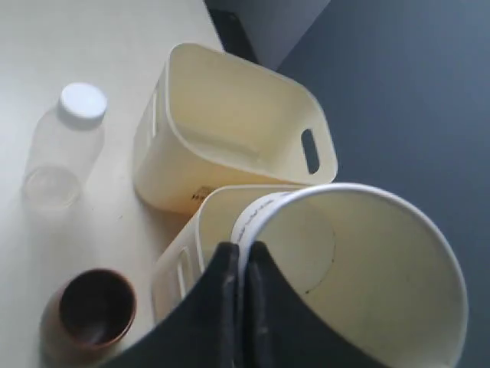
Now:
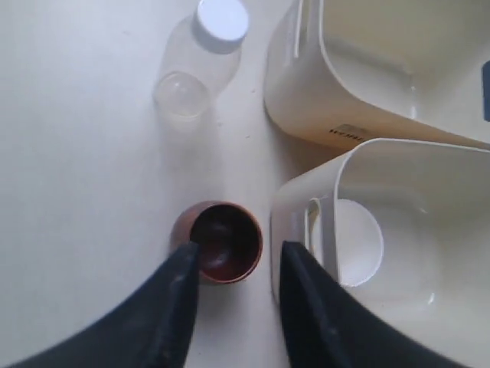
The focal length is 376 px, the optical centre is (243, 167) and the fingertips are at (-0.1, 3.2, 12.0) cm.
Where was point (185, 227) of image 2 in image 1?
[53, 308]
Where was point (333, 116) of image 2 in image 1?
[191, 180]
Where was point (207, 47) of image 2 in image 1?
[72, 126]
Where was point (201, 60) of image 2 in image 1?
[68, 142]
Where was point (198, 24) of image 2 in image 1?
[62, 107]
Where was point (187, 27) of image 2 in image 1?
[52, 114]
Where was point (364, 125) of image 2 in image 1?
[216, 184]
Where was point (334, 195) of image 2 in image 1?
[196, 237]
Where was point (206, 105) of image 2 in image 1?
[77, 190]
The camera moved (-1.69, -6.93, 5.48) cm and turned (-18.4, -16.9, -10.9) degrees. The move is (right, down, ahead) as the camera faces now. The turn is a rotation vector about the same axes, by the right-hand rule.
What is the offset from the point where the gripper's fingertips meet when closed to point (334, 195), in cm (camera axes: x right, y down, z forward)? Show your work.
Same point in image 1: (196, 237)
Lens distortion: small
Without the rotation = (196, 237) rotated by (18.4, 16.9, 10.9) degrees = (307, 116)
Disparity in y = 116 - 195 = -79 px
Pixels from centre = 116 - 167 = -51 px
Depth = (focal length × move down - pixels from centre × move ahead) / disparity = (376 × (-6.93) - (-51) × 5.48) / (-79) = (-2605.68 - (-279.48)) / (-79) = -2326.2 / (-79) = 29.4 cm
Right of the camera = (x - centre x) × depth / focal length = (334 - 243) × 29.4 / 376 = 7.1 cm
Down from the camera = (y - centre y) × depth / focal length = (195 - 167) × 29.4 / 376 = 2.2 cm
Offset = (right, down, depth) - fingertips = (7.1, 2.2, 29.4) - (-0.1, 3.2, 12.0) = (7.2, -1.0, 17.4) cm
Would closing now pinch that exact spot? no
